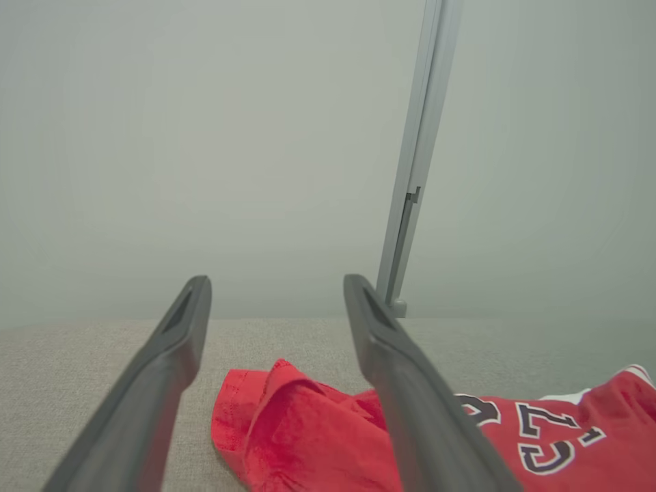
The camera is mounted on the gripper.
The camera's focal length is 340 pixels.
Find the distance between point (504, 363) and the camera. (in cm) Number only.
40.1
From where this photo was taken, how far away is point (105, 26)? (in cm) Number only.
49.9
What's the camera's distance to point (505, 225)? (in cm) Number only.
79.4
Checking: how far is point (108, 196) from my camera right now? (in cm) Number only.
57.9
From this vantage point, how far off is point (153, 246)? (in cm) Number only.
62.7
